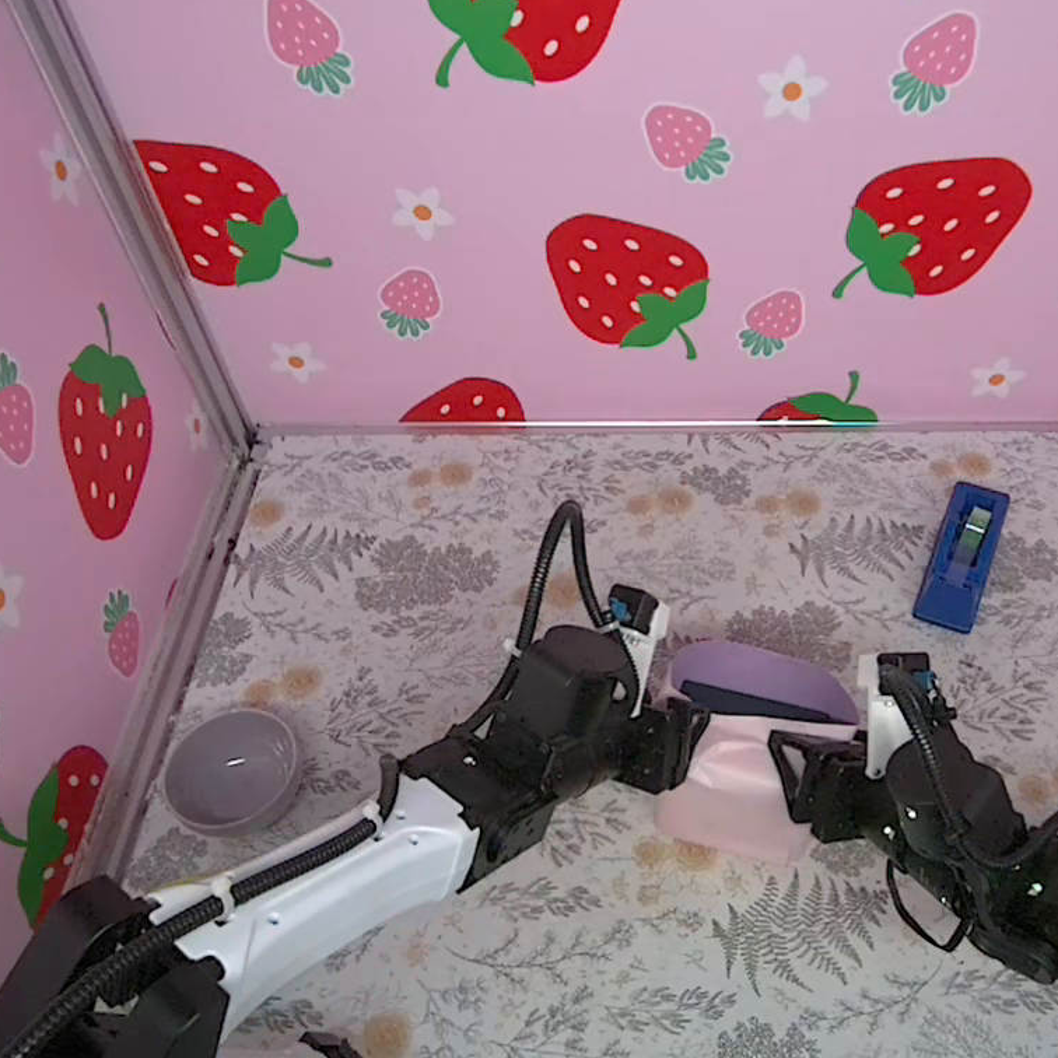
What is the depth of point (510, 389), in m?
1.241
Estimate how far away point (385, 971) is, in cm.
84.5
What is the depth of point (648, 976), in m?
0.842
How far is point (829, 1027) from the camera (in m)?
0.817
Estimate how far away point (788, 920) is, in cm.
87.0
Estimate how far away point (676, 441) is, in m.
1.231
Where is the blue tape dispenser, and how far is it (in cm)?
(960, 560), 104.5 cm
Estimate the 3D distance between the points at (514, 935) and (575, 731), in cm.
29.7
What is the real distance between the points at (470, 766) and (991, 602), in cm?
65.0
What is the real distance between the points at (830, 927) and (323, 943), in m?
0.485
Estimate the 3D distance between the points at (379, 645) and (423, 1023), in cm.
37.3
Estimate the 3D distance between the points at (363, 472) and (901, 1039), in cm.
82.3
